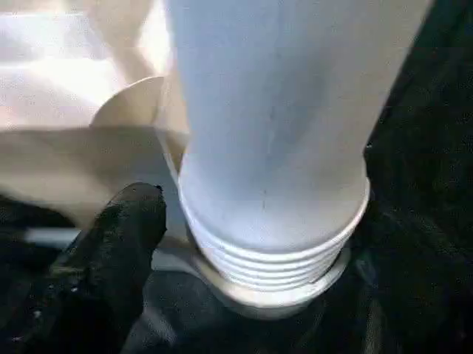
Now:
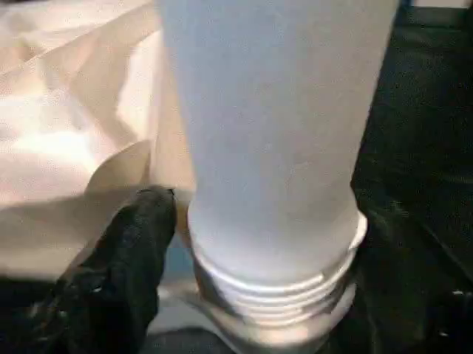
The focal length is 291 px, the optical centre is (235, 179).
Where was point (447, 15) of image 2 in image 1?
out of view
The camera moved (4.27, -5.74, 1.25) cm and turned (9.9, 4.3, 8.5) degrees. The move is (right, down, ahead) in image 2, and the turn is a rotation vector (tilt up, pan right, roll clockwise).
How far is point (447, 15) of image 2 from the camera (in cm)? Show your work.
Match in image 1: out of view, so can't triangulate
Depth ≈ 34.3 cm
